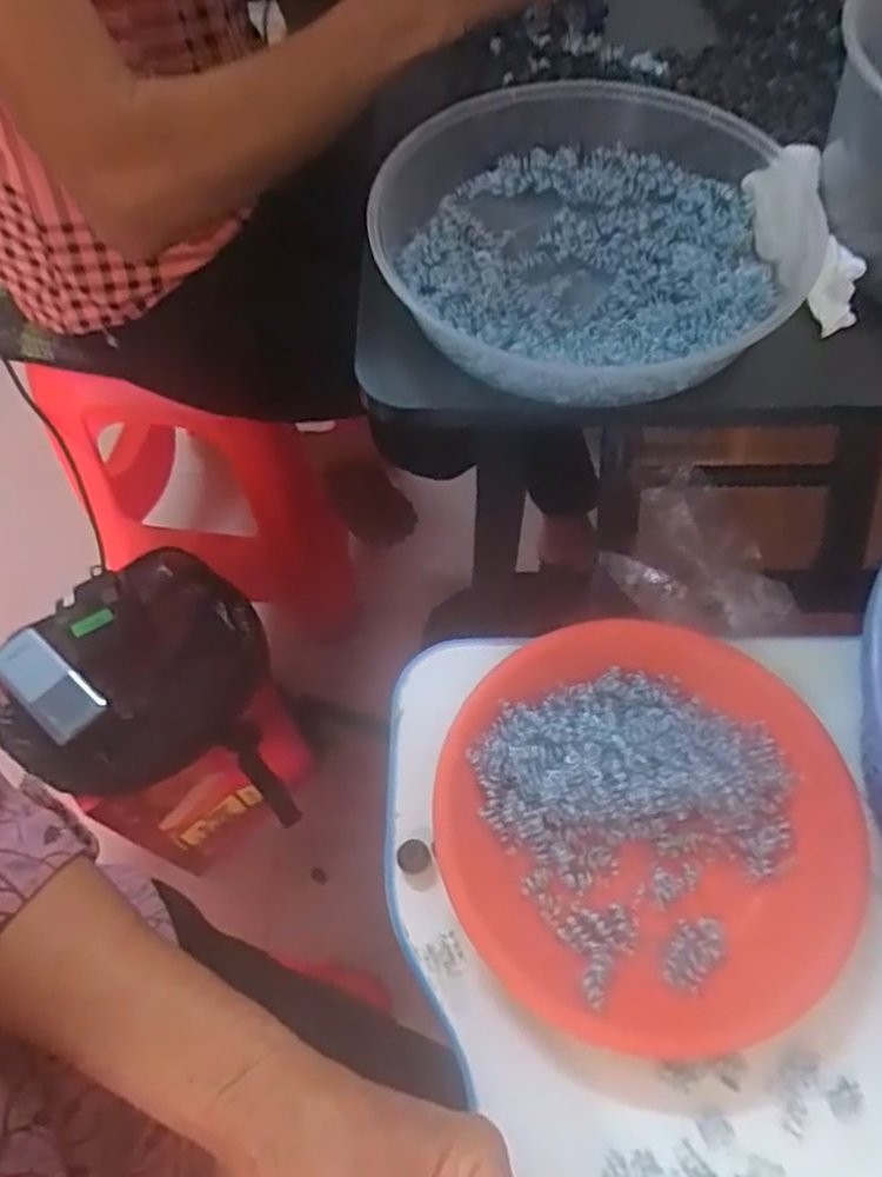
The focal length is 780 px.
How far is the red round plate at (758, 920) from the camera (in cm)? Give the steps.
Endpoints: (651, 621), (651, 1058)
Physical span ≈ 21.0 cm
Apparent span = 1058 − 621 = 437 px
Depth = focal length × physical span / apparent span = 780 × 21.0 / 437 = 37.5 cm
